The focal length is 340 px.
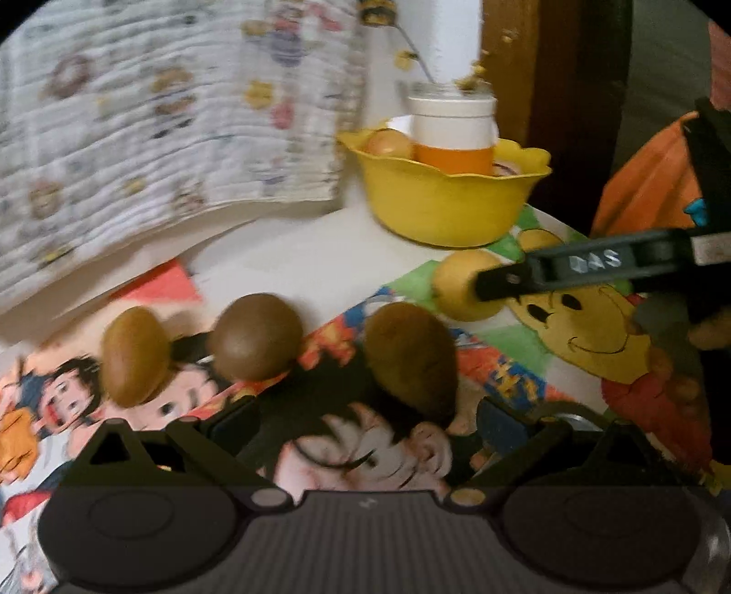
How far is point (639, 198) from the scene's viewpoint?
1.381 feet

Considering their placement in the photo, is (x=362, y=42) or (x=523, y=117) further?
(x=523, y=117)

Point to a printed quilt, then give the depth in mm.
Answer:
(160, 114), 185 mm

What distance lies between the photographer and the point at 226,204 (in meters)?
0.267

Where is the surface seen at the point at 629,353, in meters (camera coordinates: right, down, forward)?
(0.228, 0.032, 0.231)

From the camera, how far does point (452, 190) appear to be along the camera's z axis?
0.256 m

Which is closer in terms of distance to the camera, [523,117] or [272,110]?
[272,110]

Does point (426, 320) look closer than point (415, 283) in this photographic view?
Yes

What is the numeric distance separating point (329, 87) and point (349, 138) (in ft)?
0.192

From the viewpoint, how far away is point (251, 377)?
0.201m

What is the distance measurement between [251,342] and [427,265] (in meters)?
0.184

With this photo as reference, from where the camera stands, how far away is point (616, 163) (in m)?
0.425

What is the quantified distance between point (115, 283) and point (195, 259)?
8.7cm

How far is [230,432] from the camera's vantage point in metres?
0.106

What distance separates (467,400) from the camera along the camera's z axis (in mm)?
206

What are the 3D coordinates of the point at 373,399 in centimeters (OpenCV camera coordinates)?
(0.2, 5.1, 20.7)

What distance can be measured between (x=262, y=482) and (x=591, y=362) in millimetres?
255

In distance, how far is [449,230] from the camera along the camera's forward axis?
29.7 centimetres
